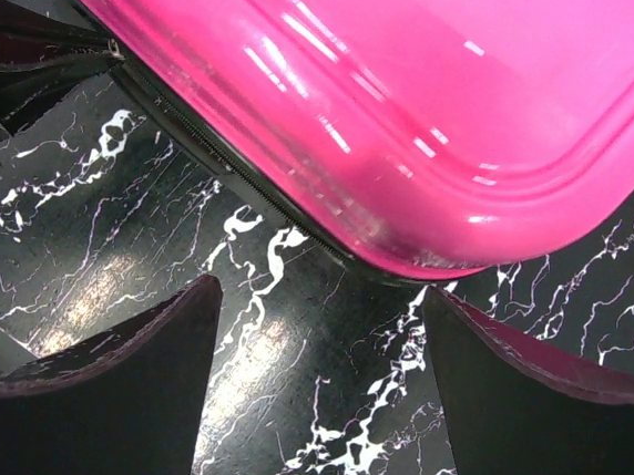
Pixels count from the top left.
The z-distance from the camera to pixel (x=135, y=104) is 14 inches.
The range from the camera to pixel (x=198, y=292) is 5 inches.
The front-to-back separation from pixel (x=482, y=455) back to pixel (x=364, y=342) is 10 inches.
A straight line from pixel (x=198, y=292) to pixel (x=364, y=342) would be 9 inches long.
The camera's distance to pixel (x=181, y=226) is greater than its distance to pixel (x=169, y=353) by 10 inches.
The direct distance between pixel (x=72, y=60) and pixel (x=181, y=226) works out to 6 inches.
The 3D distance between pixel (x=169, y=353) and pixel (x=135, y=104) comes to 12 inches.
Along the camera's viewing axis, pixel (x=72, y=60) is 9 inches out.
